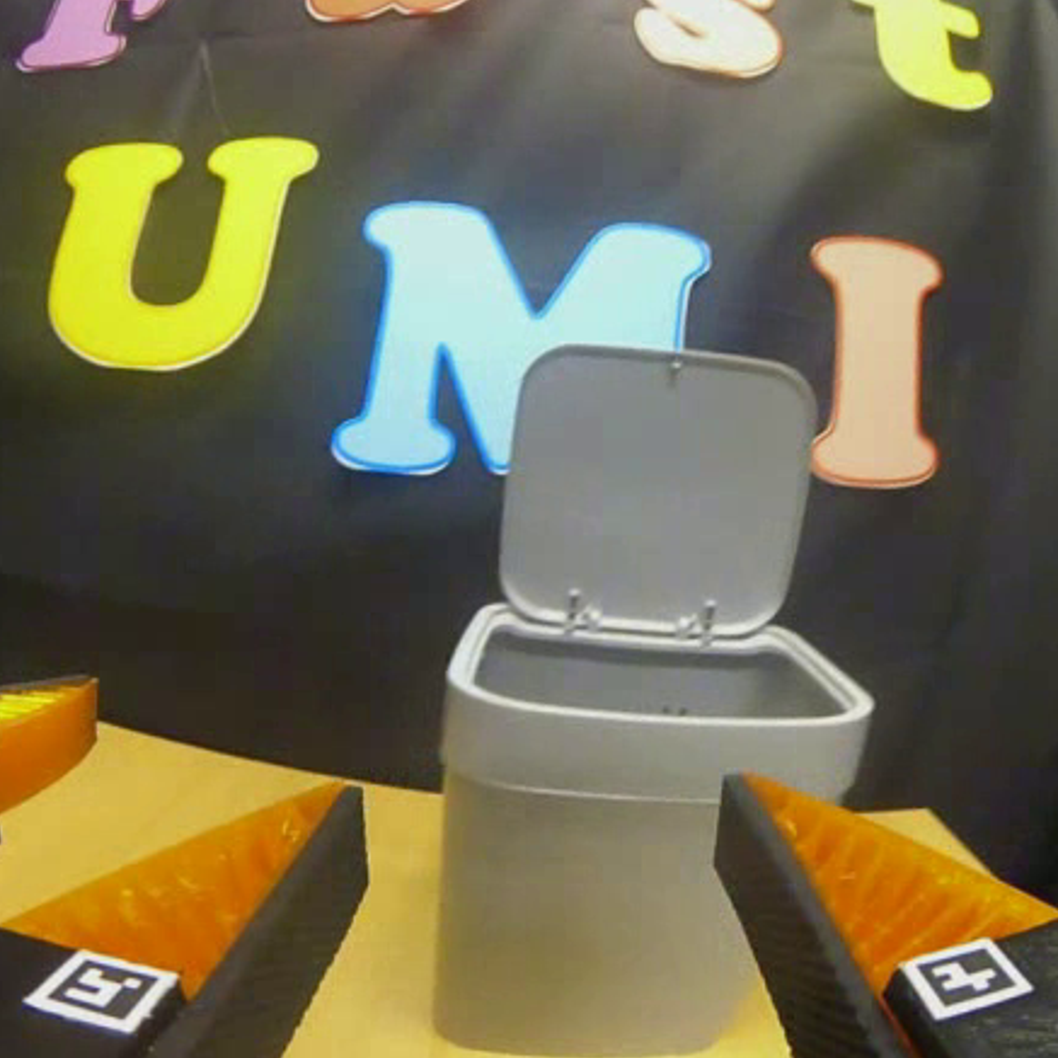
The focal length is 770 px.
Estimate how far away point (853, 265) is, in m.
0.78
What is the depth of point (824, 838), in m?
0.11
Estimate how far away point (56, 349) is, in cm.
70.6
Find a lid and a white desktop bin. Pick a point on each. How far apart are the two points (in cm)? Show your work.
Lid: at (654, 490), depth ≈ 50.4 cm
White desktop bin: at (633, 688), depth ≈ 51.0 cm
Difference across the image ≈ 15.7 cm
Depth difference = 51.0 - 50.4 = 0.6 cm
Total distance = √(difference across the image² + depth difference²) = √(15.7² + 0.6²) = 15.7 cm
